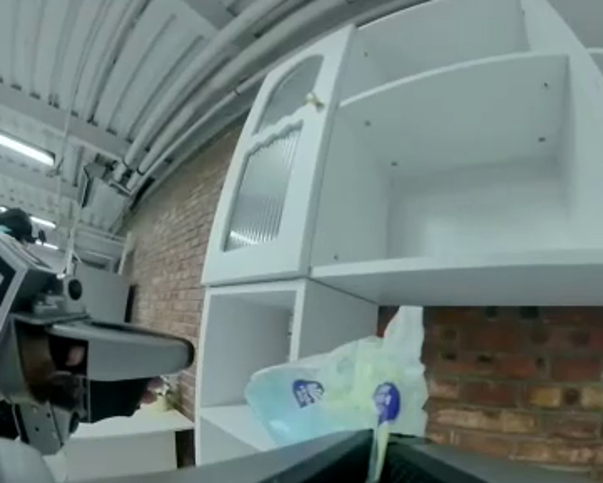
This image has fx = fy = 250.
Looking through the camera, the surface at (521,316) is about 35.1 cm away.
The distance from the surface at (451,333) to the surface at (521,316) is 15.2 cm.
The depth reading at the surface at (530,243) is 34.2 cm.
